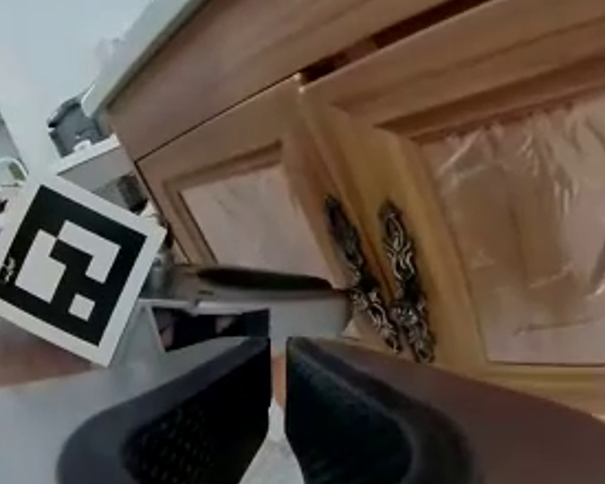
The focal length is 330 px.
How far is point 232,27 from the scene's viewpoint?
0.189 metres

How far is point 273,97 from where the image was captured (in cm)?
20.2

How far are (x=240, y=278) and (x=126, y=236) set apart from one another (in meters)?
0.088

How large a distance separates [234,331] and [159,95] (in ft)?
0.763

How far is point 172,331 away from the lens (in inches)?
5.90

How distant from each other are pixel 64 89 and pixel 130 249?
11.986ft

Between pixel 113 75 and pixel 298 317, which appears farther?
pixel 113 75

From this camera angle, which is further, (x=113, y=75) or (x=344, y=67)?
(x=113, y=75)

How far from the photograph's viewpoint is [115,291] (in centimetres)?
12.5

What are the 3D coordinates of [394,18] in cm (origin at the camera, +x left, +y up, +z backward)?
(-4.8, 10.7, -13.7)

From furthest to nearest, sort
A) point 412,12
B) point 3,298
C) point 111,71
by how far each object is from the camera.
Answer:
point 111,71 → point 412,12 → point 3,298

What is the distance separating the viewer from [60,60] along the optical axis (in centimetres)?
253.1

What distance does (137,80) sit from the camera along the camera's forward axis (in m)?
0.282

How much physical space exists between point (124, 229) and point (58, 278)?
0.033 meters

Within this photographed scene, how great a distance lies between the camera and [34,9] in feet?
7.340

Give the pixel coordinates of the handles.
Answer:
[359,265]

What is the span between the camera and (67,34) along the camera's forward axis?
2.560 meters

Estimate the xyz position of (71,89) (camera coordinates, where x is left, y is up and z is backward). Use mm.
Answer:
(2330, 1461, -2639)
